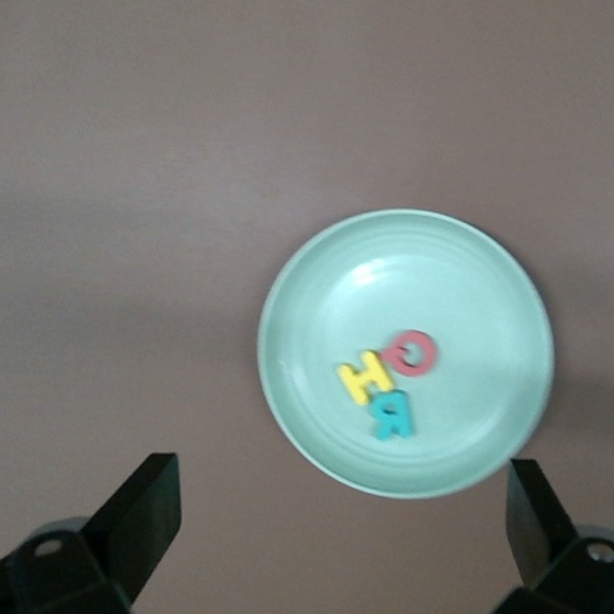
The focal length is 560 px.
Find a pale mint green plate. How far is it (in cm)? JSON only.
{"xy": [383, 275], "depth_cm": 39.7}
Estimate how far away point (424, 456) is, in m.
0.398
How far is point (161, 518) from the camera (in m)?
0.139
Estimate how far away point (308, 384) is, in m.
0.407
